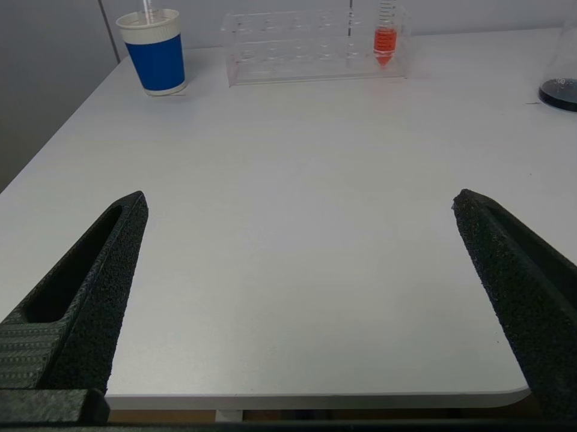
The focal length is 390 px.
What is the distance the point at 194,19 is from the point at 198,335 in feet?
1.897

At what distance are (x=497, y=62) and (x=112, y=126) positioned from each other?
512 mm

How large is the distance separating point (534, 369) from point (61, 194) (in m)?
0.385

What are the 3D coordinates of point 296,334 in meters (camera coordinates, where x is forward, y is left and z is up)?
(0.235, -0.004, -0.072)

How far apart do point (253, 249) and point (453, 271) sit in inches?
5.51

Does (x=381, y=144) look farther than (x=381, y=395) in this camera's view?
Yes

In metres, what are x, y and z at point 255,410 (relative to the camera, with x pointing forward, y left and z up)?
(0.215, 0.018, -0.109)

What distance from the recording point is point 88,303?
0.077 meters

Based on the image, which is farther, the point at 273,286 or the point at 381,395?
the point at 273,286

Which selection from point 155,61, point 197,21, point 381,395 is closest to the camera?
point 381,395

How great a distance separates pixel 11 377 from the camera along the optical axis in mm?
60

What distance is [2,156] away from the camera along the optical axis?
2.921 feet

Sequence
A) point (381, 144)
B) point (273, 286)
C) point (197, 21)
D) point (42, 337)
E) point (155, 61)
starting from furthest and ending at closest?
1. point (197, 21)
2. point (155, 61)
3. point (381, 144)
4. point (273, 286)
5. point (42, 337)

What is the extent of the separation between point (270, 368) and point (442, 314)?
10.9cm

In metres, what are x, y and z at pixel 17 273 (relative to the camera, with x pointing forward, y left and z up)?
(0.283, 0.205, -0.044)

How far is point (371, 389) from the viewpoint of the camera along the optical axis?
208mm

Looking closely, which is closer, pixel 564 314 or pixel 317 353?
pixel 564 314

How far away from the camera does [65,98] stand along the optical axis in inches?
30.81

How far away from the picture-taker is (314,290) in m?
0.259

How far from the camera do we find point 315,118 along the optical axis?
438 mm

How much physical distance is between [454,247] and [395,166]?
0.106 meters

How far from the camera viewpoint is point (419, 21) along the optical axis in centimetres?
64.2

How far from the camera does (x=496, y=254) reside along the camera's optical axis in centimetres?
9.8
